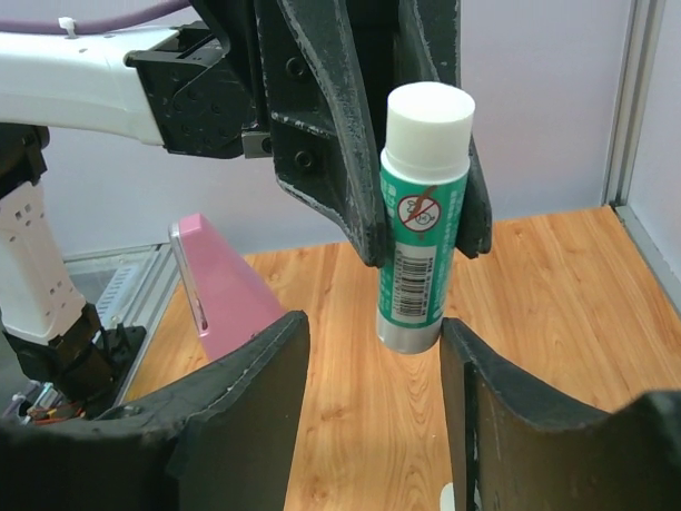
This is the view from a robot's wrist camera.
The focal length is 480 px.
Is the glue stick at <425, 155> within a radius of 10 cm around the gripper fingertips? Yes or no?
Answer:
Yes.
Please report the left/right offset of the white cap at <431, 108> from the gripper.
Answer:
1.3 cm right.
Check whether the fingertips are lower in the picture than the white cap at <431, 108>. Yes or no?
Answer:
Yes.
